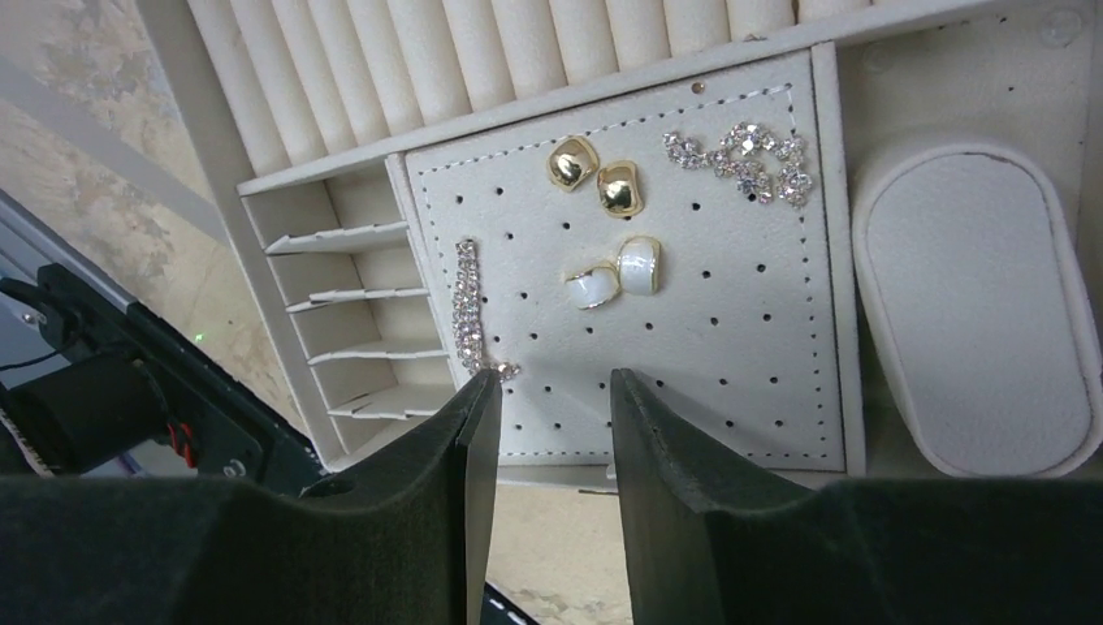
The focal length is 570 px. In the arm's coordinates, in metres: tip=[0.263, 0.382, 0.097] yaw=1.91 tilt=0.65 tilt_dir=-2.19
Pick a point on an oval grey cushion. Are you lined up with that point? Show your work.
Oval grey cushion: at (974, 306)
Where the gripper would land if lowered vertically: (565, 369)
Gap right in the image: about 0.086 m
Gap up in the image: about 0.033 m
Image right, in the arm's axes = (cos(yaw), sin(yaw)) = (cos(1.91), sin(1.91)) = (-0.333, 0.943)
Image up, in the arm's axes = (-sin(yaw), cos(yaw)) = (-0.943, -0.333)
Move = gap right * image right + gap up * image up = 0.086 * (-0.333, 0.943) + 0.033 * (-0.943, -0.333) = (-0.060, 0.070) m
Goal = tip + move = (0.263, 0.382) + (-0.060, 0.070) = (0.203, 0.452) m
Distance to move = sqrt((-0.060)^2 + 0.070^2) = 0.092 m
Lined up (within 0.02 m)? 0.092 >= 0.02, so no
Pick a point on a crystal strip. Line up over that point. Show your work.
Crystal strip: at (467, 306)
Where the gripper would land if lowered vertically: (565, 369)
Gap right in the image: about -0.030 m
Gap up in the image: about 0.014 m
Image right, in the arm's axes = (cos(yaw), sin(yaw)) = (cos(1.91), sin(1.91)) = (-0.333, 0.943)
Image up, in the arm's axes = (-sin(yaw), cos(yaw)) = (-0.943, -0.333)
Move = gap right * image right + gap up * image up = -0.030 * (-0.333, 0.943) + 0.014 * (-0.943, -0.333) = (-0.003, -0.033) m
Goal = tip + move = (0.263, 0.382) + (-0.003, -0.033) = (0.260, 0.349) m
Distance to move = sqrt((-0.003)^2 + (-0.033)^2) = 0.033 m
Lined up to begin with (within 0.02 m)? 0.033 >= 0.02, so no
